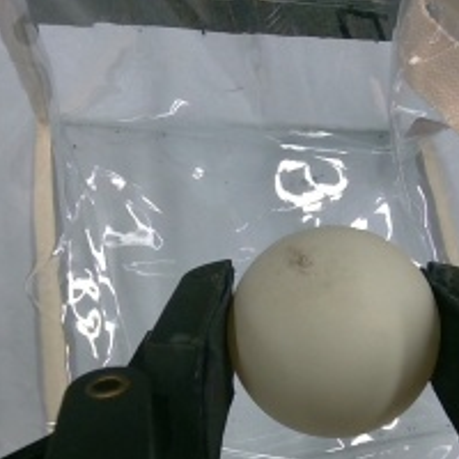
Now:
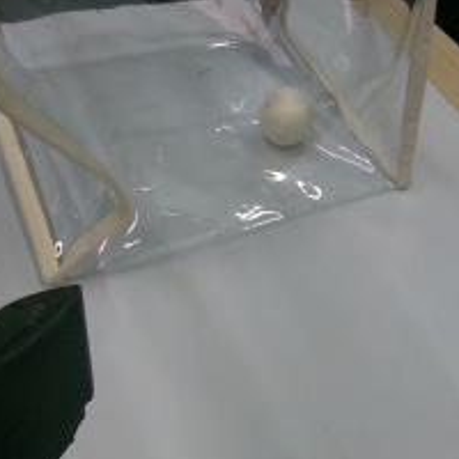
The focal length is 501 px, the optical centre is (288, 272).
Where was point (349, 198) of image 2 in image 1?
[424, 431]
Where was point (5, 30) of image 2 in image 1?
[78, 39]
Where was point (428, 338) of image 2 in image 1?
out of view
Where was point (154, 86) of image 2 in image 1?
[245, 189]
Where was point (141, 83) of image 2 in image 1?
[229, 180]
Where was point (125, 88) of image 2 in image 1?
[208, 184]
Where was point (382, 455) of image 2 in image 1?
out of view
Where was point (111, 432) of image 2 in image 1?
out of view
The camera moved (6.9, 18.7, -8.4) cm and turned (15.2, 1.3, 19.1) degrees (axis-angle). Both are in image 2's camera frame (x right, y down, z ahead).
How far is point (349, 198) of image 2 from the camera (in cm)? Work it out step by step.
In image 1: (424, 431)
Lens distortion: small
Corrected for the turn = (424, 431) rotated by (-15.2, -1.3, -19.1) degrees = (500, 529)
Parallax in y = 529 - 198 = 331 px
Pixels from centre = 529 - 272 = 257 px
Depth = (focal length * move down - pixels from centre * move ahead) / parallax = (501 * 18.7 - 257 * (-8.4)) / 331 = (9368.7 - (-2158.8)) / 331 = 11527.5 / 331 = 34.8 cm
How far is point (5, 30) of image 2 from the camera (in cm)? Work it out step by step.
In image 1: (78, 39)
Lens distortion: small
Corrected for the turn = (78, 39) rotated by (-15.2, -1.3, -19.1) degrees = (38, 259)
Parallax in y = 259 - 30 = 229 px
Pixels from centre = 259 - 272 = -13 px
Depth = (focal length * move down - pixels from centre * move ahead) / parallax = (501 * 18.7 - (-13) * (-8.4)) / 229 = (9368.7 - 109.2) / 229 = 9259.5 / 229 = 40.4 cm
